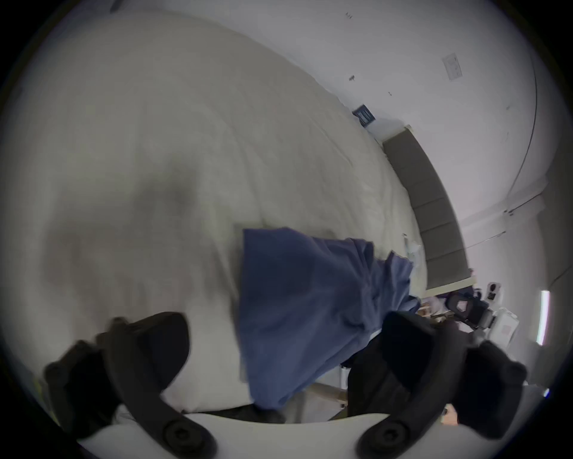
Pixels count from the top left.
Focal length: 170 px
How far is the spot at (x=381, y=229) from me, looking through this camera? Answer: The spot at (x=381, y=229) sits about 41.2 cm away.
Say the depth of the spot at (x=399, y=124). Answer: Close to 100.4 cm.
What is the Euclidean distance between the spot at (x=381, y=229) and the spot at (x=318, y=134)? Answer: About 29.2 cm, straight-line.
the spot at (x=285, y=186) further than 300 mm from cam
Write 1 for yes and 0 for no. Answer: 0
